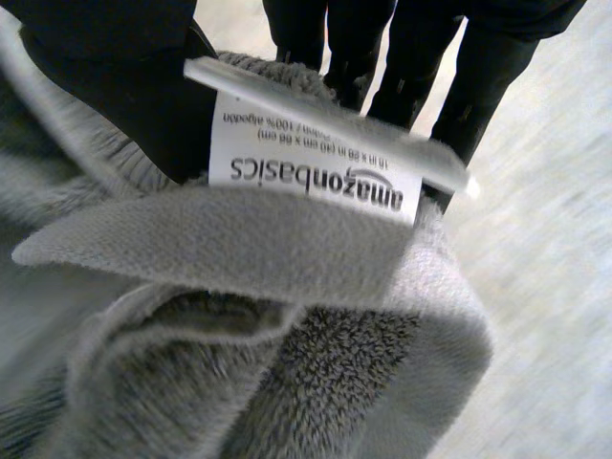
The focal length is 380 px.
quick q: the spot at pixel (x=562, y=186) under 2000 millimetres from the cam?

Yep.

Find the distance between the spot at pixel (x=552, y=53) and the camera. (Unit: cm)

Roughly 69.0 centimetres.

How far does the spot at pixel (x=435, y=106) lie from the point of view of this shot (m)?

Roughly 0.651 metres.

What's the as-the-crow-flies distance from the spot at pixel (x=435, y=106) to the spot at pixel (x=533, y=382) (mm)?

Roughly 455 millimetres.

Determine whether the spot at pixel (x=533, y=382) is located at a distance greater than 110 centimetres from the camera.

Nope.

